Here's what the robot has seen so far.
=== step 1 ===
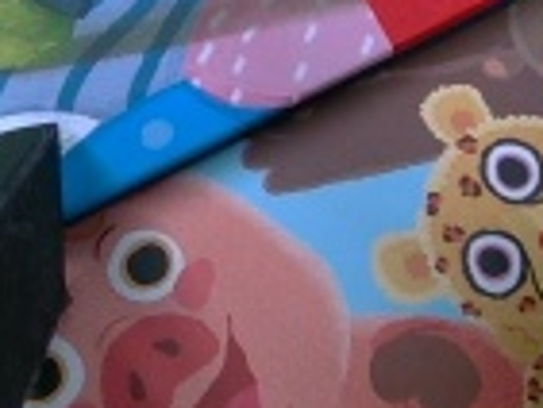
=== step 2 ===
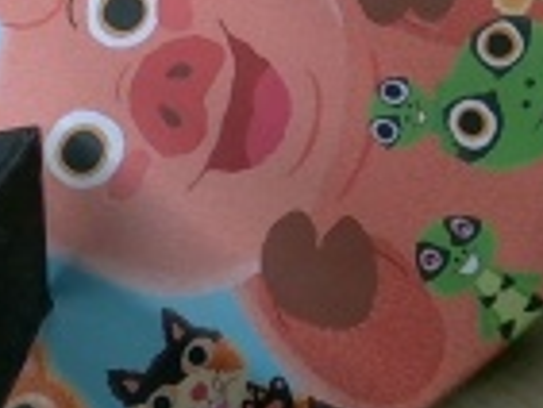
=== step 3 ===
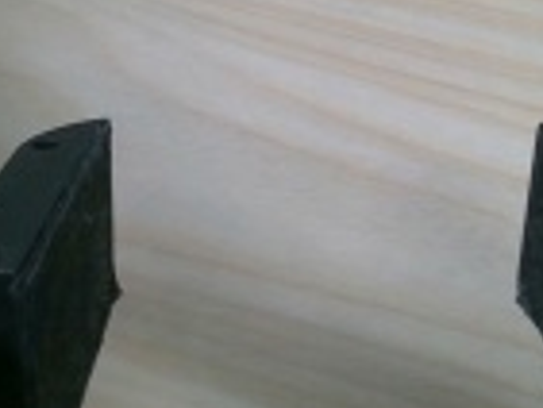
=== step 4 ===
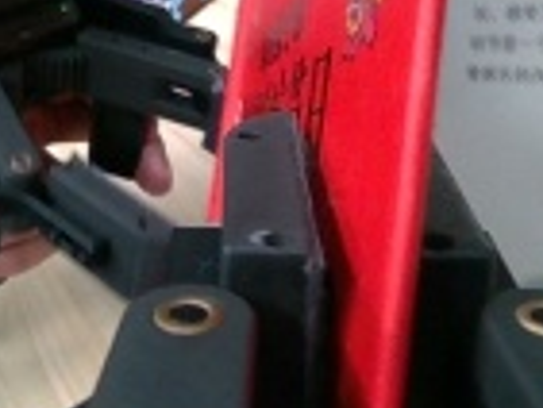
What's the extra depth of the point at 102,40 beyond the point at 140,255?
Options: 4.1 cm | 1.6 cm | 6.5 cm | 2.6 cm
6.5 cm
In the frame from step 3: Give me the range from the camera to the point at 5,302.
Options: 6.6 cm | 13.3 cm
6.6 cm
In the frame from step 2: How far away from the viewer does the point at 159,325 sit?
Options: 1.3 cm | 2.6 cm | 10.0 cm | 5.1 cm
10.0 cm
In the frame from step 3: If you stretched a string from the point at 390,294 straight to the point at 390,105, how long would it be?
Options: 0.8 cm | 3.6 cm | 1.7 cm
3.6 cm
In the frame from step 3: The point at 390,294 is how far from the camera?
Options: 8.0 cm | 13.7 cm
13.7 cm
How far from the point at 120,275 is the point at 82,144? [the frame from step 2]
1.6 cm.
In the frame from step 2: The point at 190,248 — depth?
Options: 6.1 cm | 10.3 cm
10.3 cm
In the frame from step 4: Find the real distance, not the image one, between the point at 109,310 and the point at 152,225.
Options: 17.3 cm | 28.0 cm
17.3 cm
